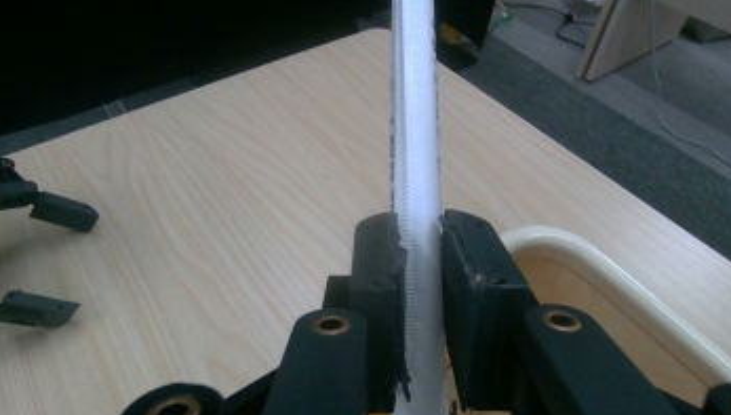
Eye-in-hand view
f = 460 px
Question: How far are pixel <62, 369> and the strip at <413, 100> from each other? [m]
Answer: roughly 0.293 m

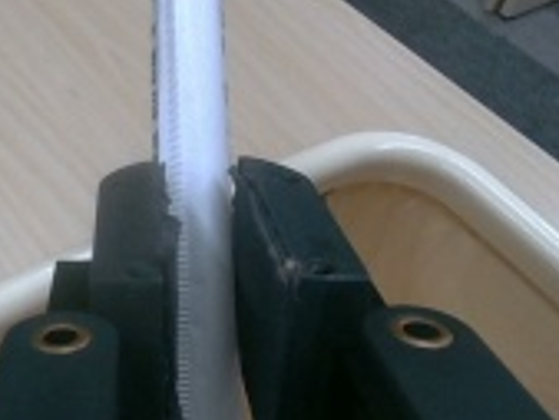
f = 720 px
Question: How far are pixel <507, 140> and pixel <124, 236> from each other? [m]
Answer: roughly 0.373 m

